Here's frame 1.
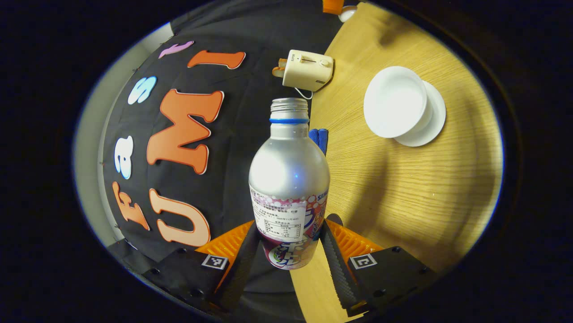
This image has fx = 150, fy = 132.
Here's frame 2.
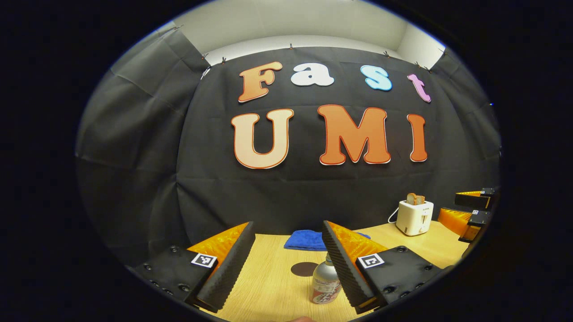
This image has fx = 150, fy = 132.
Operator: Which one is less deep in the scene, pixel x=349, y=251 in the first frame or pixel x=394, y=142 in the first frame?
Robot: In the comparison between pixel x=349, y=251 in the first frame and pixel x=394, y=142 in the first frame, the closer to the camera is pixel x=349, y=251 in the first frame.
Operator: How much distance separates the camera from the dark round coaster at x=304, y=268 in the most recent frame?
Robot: The depth of the dark round coaster at x=304, y=268 in the most recent frame is 311 millimeters.
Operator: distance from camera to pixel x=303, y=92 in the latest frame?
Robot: The distance from the camera to pixel x=303, y=92 in the latest frame is 583 millimeters.
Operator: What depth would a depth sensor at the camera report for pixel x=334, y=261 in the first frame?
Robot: The distance from the camera to pixel x=334, y=261 in the first frame comes out to 74 millimeters.
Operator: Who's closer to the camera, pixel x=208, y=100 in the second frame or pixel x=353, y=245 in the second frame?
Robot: Between pixel x=208, y=100 in the second frame and pixel x=353, y=245 in the second frame, the one closer to the camera is pixel x=353, y=245 in the second frame.
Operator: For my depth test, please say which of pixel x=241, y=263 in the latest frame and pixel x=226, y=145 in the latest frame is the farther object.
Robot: For pixel x=241, y=263 in the latest frame versus pixel x=226, y=145 in the latest frame, the deeper object is pixel x=226, y=145 in the latest frame.
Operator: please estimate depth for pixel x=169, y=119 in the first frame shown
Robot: From the look of it, pixel x=169, y=119 in the first frame shown is 385 millimeters from the camera.
